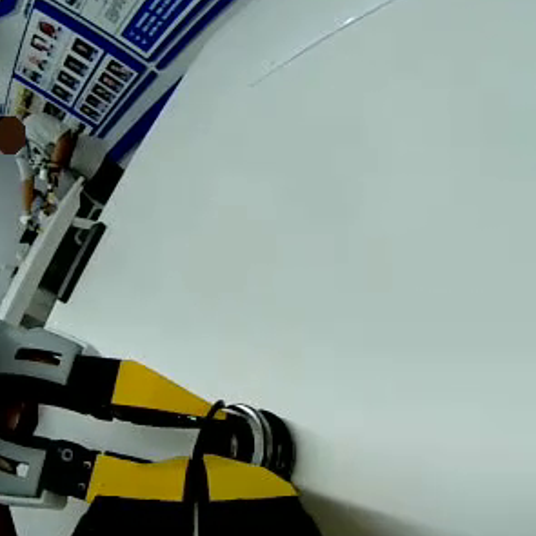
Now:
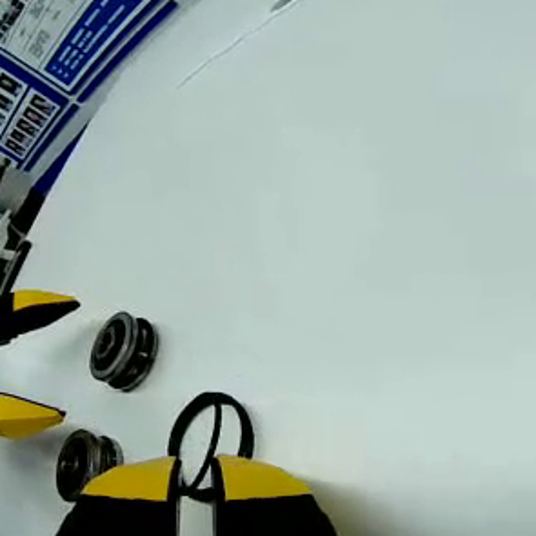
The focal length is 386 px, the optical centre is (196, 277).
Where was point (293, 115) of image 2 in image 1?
[495, 135]
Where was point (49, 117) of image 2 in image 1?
[127, 83]
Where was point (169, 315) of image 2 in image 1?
[313, 418]
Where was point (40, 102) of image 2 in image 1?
[117, 68]
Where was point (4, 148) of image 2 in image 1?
[79, 112]
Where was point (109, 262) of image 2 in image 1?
[211, 290]
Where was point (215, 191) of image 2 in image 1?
[381, 229]
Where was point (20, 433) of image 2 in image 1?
hidden
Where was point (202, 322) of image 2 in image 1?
[369, 453]
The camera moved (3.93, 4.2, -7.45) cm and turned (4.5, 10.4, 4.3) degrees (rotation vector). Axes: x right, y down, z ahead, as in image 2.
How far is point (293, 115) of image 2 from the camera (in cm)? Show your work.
In image 1: (495, 135)
Lens distortion: too large to triangulate
Estimated depth ≈ 22.0 cm
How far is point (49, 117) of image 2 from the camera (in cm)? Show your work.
In image 1: (127, 83)
Lens distortion: too large to triangulate
Estimated depth ≈ 279.7 cm
